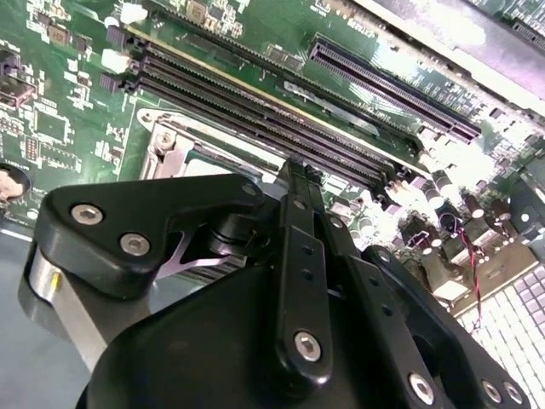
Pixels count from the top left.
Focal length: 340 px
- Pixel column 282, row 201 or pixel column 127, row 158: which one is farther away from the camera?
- Pixel column 127, row 158 sits farther back.
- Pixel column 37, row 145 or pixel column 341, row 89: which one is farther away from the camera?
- Pixel column 37, row 145 sits farther back.
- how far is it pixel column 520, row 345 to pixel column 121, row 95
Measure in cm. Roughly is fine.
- The distance is about 23 cm.
